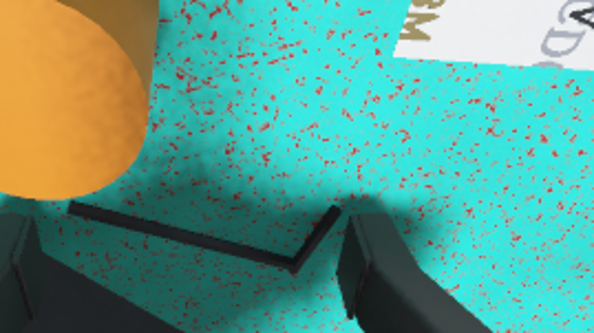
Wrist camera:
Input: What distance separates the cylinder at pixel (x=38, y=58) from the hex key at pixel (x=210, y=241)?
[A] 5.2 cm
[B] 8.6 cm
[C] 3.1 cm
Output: B
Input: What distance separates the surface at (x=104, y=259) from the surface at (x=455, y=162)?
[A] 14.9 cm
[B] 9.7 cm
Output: B
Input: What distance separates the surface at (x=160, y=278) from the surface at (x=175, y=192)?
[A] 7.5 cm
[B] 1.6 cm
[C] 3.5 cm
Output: C
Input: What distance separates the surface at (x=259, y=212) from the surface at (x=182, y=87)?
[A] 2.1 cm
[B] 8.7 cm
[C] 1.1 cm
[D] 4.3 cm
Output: D
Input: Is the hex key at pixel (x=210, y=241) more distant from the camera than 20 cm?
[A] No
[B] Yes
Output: A
